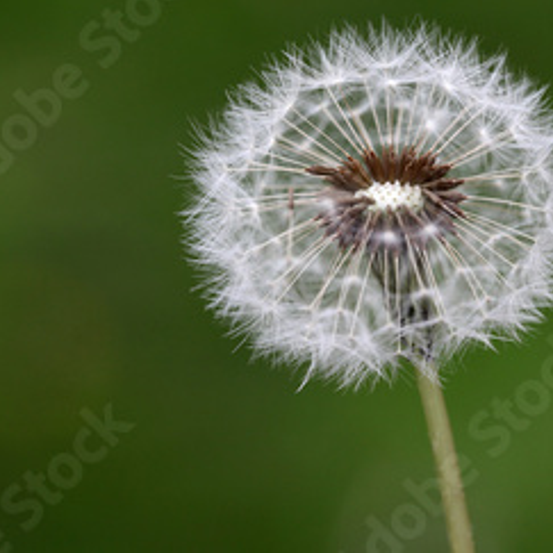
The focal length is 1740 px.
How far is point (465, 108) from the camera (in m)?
0.221
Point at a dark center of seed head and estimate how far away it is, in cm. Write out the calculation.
Pixel: (388, 201)
Opposite edges: (322, 201), (465, 199)
Size in pixels = sqrt((465 - 322)^2 + (201 - 199)^2) = 143 px
Physical size ≈ 1.6 cm
Depth = focal length * physical size / size in pixels = 1740 * 1.6 / 143 = 19.5 cm
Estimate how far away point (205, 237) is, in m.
0.213
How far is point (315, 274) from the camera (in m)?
0.210
